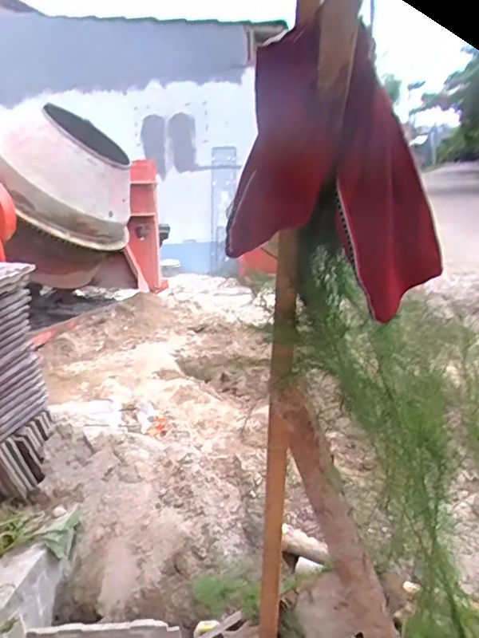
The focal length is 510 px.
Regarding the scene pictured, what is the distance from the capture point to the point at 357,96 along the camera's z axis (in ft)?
1.956

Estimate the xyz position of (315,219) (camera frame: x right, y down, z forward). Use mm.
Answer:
(115, -150, 766)

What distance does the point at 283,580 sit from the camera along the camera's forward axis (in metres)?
1.109

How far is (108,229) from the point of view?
2.521 meters

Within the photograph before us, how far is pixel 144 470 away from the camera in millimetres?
1610

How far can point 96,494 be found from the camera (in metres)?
1.615

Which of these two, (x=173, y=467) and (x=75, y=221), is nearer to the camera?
(x=173, y=467)

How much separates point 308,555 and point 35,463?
99.6 centimetres

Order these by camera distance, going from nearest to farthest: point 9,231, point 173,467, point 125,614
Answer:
point 125,614, point 173,467, point 9,231

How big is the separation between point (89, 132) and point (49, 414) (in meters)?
1.398

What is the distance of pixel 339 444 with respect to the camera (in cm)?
89.3

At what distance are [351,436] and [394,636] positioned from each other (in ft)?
1.679

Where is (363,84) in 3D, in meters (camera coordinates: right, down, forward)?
(0.144, -0.271, 0.589)

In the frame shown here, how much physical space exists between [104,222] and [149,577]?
1.655m

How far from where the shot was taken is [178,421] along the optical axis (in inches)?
71.96

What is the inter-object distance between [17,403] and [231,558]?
2.678 ft

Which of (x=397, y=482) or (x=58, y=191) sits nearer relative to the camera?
(x=397, y=482)

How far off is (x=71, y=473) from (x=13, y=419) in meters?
0.266

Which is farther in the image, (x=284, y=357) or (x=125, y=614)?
(x=125, y=614)

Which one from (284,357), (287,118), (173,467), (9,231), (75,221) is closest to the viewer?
(287,118)

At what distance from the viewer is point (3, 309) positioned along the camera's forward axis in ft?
4.984

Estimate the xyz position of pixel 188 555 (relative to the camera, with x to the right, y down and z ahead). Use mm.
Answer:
(-147, 675, 1451)

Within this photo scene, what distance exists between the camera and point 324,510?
1.035 meters
